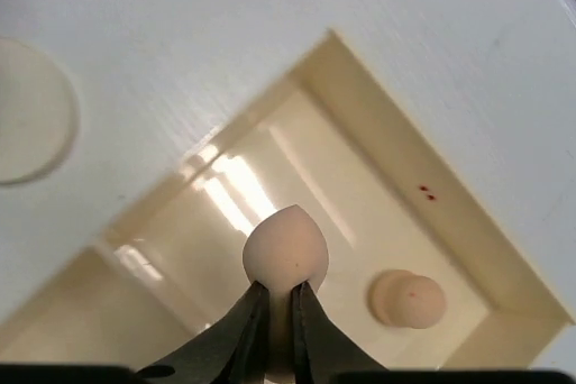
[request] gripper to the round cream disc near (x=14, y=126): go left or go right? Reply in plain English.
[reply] Measured against the claw, the round cream disc near (x=14, y=126) lies left.
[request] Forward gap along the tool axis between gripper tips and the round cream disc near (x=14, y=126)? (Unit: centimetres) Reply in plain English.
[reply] The forward distance from the fingertips along the gripper's pointing direction to the round cream disc near (x=14, y=126) is 14.3 cm.
